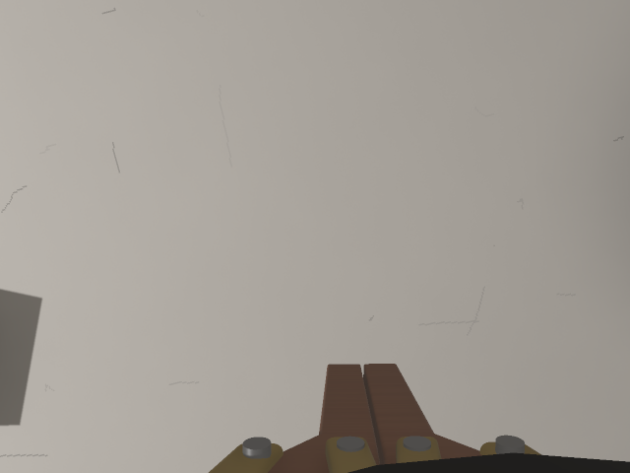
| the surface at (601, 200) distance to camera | 23.5 centimeters |
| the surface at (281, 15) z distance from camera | 23.2 centimeters |
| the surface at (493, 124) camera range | 23.3 centimeters |
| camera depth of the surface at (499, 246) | 23.8 centimeters |
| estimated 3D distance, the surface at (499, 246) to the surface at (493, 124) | 4.9 centimeters |
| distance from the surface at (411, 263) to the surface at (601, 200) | 8.1 centimeters |
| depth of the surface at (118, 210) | 24.0 centimeters |
